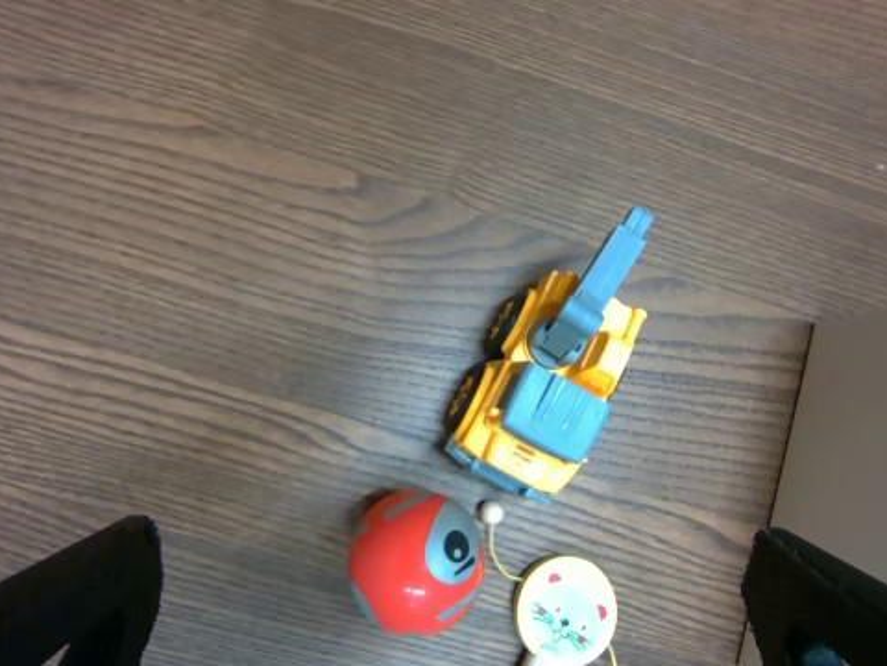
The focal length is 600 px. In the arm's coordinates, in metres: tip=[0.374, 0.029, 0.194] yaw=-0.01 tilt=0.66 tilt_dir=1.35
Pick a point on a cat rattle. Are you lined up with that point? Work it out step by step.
Cat rattle: pixel (562, 604)
Spot straight below the gripper: (386, 478)
Error right in the image ≈ 0.085 m
Error up in the image ≈ -0.057 m
Image right, in the arm's axes = (cos(yaw), sin(yaw)) = (cos(-0.01), sin(-0.01)) = (1.000, -0.010)
Image up, in the arm's axes = (-sin(yaw), cos(yaw)) = (0.010, 1.000)
Move = error right × image right + error up × image up = 0.085 × (1.000, -0.010) + (-0.057) × (0.010, 1.000) = (0.084, -0.058) m
New position = tip + move = (0.374, 0.029) + (0.084, -0.058) = (0.458, -0.029) m
Distance to move = √(0.084² + (-0.058)²) = 0.102 m
Lined up (within 0.02 m)? 0.102 ≥ 0.02, so no
